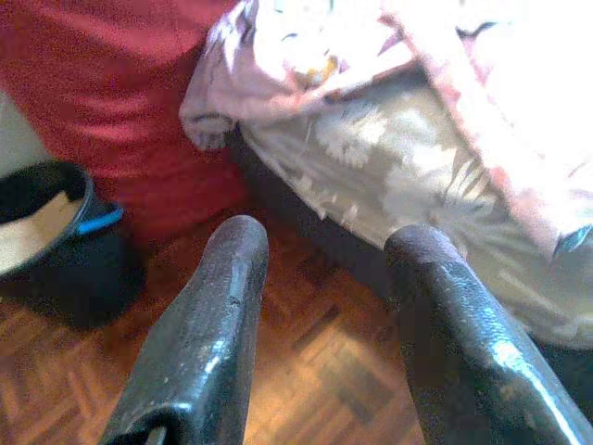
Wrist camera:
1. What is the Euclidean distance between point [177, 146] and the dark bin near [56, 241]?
The actual distance between point [177, 146] and the dark bin near [56, 241] is close to 31.8 cm.
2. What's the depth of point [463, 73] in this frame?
The range from the camera to point [463, 73] is 41.6 cm.
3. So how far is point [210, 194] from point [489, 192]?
Point [210, 194] and point [489, 192] sit about 68.3 cm from each other.
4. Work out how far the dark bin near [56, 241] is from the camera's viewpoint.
From the look of it, the dark bin near [56, 241] is 61.6 cm from the camera.
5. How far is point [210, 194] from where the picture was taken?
Along the camera's viewing axis, point [210, 194] is 92.0 cm out.
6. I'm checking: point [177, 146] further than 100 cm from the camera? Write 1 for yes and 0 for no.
0
